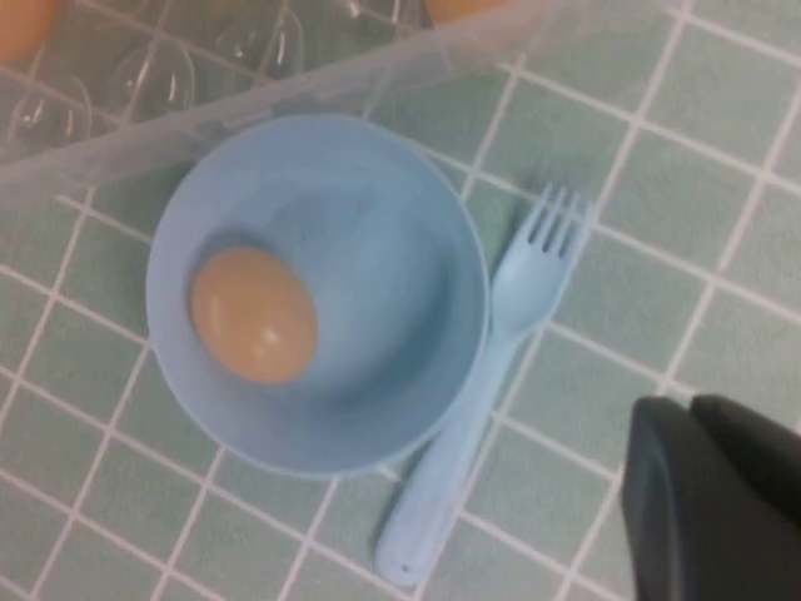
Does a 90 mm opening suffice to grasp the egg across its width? yep
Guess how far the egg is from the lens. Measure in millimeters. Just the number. 269
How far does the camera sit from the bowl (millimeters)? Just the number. 296
